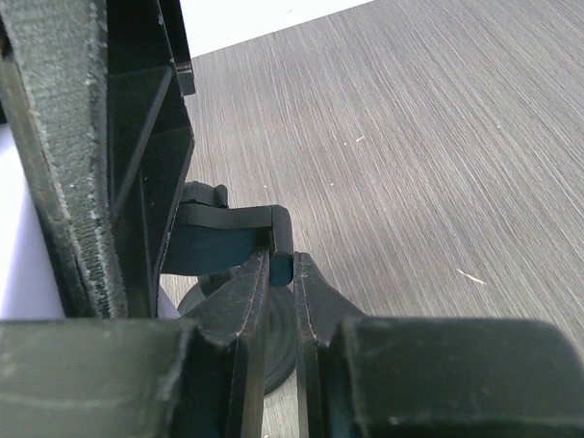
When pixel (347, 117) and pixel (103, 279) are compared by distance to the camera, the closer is pixel (103, 279).
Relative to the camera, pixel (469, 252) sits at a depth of 33.6 cm.
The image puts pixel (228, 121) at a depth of 47.3 cm.
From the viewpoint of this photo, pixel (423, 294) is 32.6 cm away.
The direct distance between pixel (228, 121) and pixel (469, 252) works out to 31.4 cm.
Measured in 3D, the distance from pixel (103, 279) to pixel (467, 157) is 39.0 cm.
